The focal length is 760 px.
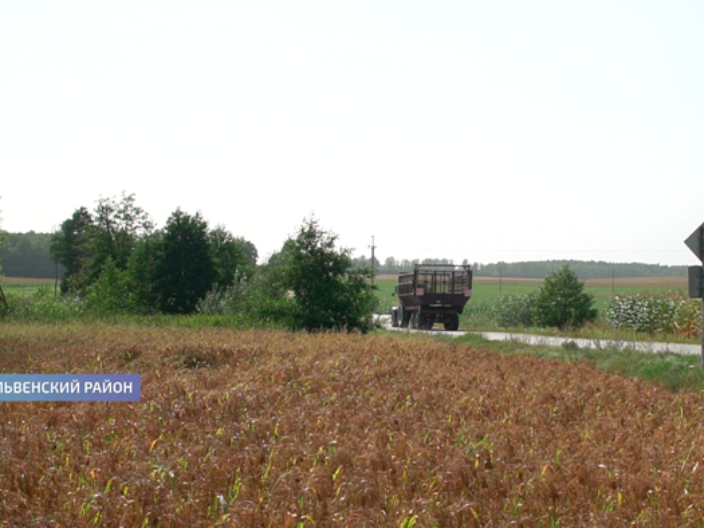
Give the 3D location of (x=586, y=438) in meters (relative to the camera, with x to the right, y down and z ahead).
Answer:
(2.51, 1.87, 8.06)

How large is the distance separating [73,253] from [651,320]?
64.3 meters

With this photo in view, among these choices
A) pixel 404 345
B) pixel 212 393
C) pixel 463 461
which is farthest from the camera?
pixel 404 345

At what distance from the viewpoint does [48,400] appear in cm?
1094

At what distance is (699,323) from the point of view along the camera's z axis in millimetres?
28228

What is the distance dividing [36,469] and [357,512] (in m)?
3.22

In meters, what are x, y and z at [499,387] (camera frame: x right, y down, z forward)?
(2.17, 1.83, 11.16)

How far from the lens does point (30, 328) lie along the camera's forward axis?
2074cm

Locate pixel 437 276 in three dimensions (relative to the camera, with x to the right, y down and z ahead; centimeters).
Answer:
(372, 55, 3294)

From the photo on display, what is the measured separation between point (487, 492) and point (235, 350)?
31.2 feet

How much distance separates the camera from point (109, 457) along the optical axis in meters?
7.28

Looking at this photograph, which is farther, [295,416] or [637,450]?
[295,416]

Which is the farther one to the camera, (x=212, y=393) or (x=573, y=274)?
(x=573, y=274)

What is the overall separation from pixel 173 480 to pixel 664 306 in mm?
28137

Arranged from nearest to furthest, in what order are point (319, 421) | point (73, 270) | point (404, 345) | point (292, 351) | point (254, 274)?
point (319, 421) < point (292, 351) < point (404, 345) < point (254, 274) < point (73, 270)

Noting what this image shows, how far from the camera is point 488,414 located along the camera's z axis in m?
9.33

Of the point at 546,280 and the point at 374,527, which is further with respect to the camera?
the point at 546,280

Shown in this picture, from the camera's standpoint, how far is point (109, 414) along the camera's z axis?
9.40 m

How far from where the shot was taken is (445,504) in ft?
20.0

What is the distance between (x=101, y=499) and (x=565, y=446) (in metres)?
4.38

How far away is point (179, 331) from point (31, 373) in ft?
24.2

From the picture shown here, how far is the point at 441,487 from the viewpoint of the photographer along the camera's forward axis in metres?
6.50

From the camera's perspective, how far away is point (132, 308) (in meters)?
28.6
